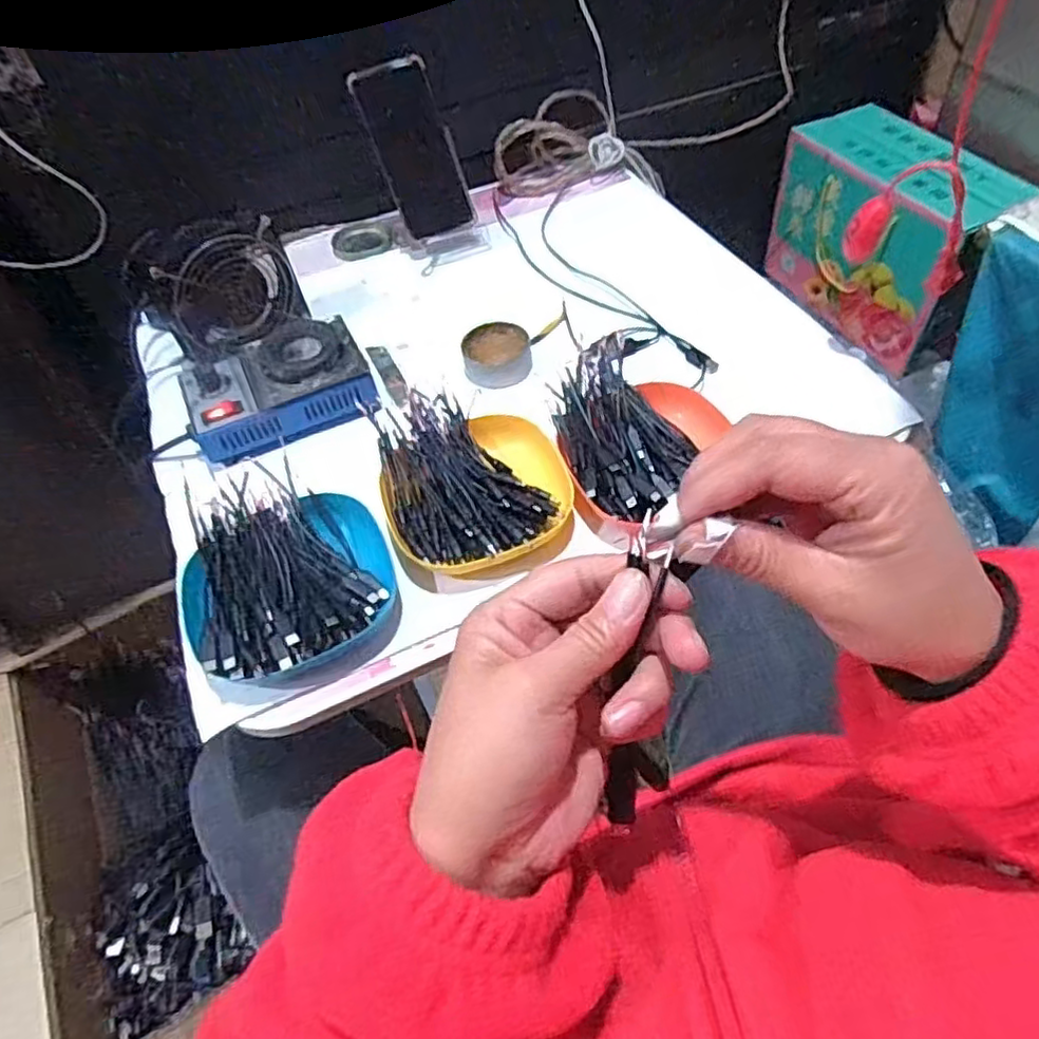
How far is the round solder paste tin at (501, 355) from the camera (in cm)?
65.9
